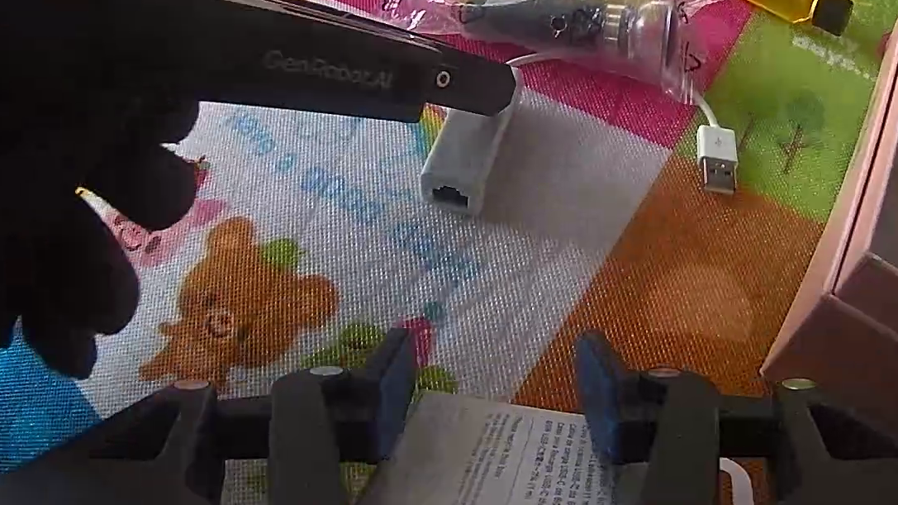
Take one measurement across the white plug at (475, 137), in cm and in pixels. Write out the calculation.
True size ≈ 2.1 cm
Opposite edges: (442, 126), (499, 146)
Apparent size = √((499 − 442)² + (146 − 126)²) = 60 px
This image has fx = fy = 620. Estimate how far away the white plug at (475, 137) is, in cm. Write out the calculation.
Distance = focal length × true size / apparent size = 620 × 2.1 / 60 = 21.7 cm
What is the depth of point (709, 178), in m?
0.219
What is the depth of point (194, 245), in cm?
21.0
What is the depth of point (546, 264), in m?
0.203
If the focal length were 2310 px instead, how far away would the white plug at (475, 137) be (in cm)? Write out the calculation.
Distance = focal length × true size / apparent size = 2310 × 2.1 / 60 = 80.8 cm
